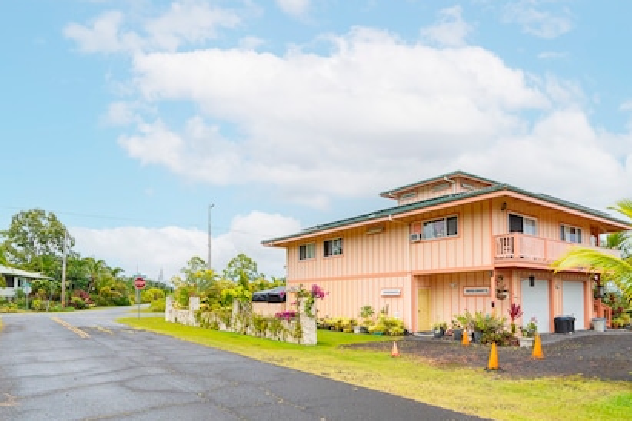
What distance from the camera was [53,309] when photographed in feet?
144

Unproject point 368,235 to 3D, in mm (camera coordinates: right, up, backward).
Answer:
(2553, -1285, -24307)

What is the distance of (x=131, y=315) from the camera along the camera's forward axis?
115ft

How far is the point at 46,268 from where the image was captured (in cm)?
5704

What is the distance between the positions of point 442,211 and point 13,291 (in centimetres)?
4770

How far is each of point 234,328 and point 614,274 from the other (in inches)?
640

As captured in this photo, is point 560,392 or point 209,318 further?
point 209,318

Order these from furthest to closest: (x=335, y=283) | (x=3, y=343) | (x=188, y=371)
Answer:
(x=335, y=283) → (x=3, y=343) → (x=188, y=371)

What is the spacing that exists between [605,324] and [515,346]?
9.68 metres

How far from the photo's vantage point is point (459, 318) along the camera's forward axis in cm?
1936

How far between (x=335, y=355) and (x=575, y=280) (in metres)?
14.5

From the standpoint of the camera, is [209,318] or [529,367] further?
[209,318]

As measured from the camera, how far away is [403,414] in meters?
7.21

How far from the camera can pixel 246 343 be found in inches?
687

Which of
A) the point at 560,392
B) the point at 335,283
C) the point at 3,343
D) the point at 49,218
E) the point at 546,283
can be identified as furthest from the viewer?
the point at 49,218

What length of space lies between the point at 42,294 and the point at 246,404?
47.7 m

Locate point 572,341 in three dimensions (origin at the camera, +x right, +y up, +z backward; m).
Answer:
(9.20, -4.73, -17.61)

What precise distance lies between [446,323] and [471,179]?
25.0 feet

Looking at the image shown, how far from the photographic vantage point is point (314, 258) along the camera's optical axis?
90.9 ft

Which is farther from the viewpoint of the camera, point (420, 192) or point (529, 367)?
point (420, 192)

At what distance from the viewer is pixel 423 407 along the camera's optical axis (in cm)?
767

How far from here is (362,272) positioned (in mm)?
24224

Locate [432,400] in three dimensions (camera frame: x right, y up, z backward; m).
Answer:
(1.98, -3.23, -8.29)
